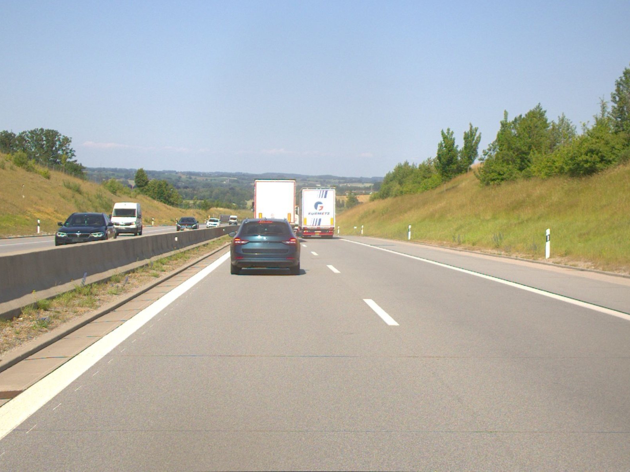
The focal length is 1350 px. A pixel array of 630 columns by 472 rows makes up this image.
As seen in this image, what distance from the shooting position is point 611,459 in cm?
850

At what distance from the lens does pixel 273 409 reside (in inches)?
417

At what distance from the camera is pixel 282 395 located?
11.4 m

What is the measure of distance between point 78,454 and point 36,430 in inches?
37.1

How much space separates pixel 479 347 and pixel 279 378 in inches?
155

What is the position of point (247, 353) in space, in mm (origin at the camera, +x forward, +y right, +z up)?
(14933, -743, -1286)

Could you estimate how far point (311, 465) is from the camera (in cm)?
825

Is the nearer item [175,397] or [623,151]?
[175,397]

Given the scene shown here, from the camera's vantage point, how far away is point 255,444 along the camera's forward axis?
8968 mm

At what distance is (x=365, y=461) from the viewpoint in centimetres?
844

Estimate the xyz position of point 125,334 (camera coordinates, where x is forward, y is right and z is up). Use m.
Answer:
(17.10, -2.41, -1.24)

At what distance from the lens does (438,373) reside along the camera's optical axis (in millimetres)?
13105

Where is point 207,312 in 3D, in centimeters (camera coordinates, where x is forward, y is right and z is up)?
(2074, -166, -118)

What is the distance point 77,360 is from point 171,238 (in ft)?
94.7

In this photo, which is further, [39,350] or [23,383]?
[39,350]

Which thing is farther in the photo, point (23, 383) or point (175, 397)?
point (23, 383)

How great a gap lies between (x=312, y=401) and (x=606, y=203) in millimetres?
51380

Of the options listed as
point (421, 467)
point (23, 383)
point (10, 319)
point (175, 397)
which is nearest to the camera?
point (421, 467)

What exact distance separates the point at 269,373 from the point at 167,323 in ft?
19.8

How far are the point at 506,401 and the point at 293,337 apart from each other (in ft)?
19.5

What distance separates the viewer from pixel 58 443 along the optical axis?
8.97 metres

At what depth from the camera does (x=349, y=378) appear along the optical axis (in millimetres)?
12590

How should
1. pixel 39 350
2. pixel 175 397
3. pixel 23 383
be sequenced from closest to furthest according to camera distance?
pixel 175 397 < pixel 23 383 < pixel 39 350
